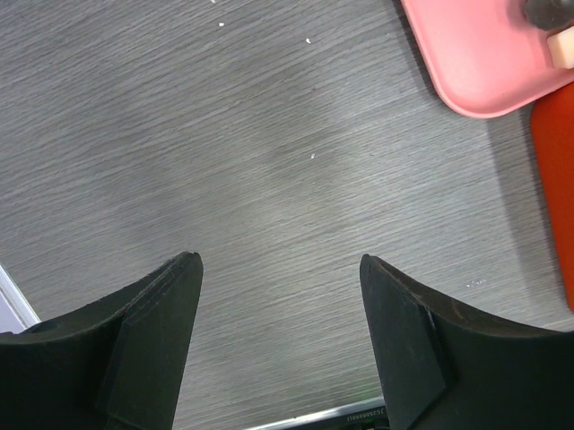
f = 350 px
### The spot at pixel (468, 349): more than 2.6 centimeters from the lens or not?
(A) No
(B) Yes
B

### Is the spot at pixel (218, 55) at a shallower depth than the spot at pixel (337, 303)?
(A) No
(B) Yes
B

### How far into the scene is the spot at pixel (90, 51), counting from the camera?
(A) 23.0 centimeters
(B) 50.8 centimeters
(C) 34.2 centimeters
A

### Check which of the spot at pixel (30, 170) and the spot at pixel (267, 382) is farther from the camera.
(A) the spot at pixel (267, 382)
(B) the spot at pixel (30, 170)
A

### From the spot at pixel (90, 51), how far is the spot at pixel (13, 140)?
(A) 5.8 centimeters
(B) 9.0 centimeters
B

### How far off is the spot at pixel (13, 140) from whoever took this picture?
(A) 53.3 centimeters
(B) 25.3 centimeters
B

